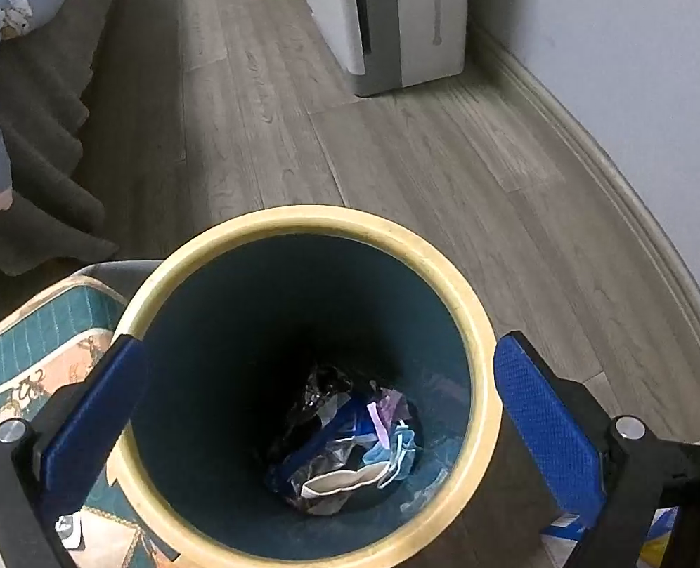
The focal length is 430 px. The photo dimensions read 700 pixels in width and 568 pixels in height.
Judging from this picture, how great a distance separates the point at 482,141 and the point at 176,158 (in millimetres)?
552

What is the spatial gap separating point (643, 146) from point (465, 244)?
0.959 ft

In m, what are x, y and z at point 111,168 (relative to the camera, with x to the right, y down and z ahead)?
(-0.470, -0.216, 0.737)

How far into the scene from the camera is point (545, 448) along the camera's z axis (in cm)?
8.5

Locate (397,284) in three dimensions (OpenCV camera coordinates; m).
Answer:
(0.036, 0.001, 0.325)

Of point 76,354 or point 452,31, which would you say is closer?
point 76,354

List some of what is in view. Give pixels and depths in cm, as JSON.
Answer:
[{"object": "mask", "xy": [396, 455], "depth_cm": 40.3}]

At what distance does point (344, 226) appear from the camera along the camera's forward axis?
30.7 centimetres

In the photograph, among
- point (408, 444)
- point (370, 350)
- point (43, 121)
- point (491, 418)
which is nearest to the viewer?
point (491, 418)

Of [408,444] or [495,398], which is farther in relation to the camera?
[408,444]

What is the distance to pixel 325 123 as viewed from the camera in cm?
73.2

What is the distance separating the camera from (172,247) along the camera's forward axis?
636 millimetres

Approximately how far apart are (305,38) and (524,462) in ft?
3.082

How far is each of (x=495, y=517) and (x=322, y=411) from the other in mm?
246

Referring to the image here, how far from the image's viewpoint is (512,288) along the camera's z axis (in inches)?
21.93

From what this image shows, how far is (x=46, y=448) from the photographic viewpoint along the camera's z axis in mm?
62

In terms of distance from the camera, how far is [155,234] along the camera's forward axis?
652mm

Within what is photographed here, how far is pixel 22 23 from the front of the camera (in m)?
0.361
